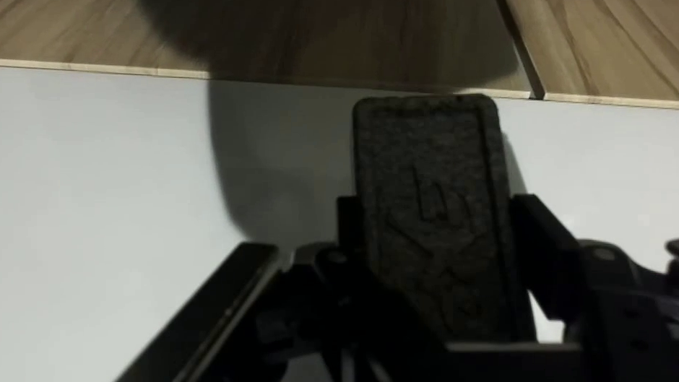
Where along the depth axis is the spot at pixel (267, 276), counting from the camera? Use inches.
Answer:
4.5in from the camera.
Which one is more in the foreground, the spot at pixel (633, 55) or the black eraser at (429, 159)?
Answer:
Looks like the black eraser at (429, 159).
What's the camera depth reading for the spot at pixel (257, 294)? Use inches.
Answer:
Roughly 4.3in.
Which one is deeper in the image, the spot at pixel (579, 27) or the spot at pixel (631, 278)?
Answer:
The spot at pixel (579, 27), I'd say.
how far between the black eraser at (429, 159) and the spot at pixel (633, 55)
Use inches.
Answer:
My estimate is 13.7in.
Please tell me the depth of the spot at pixel (321, 87) as seen from the camera. Use inches.
Answer:
Estimated at 15.1in.
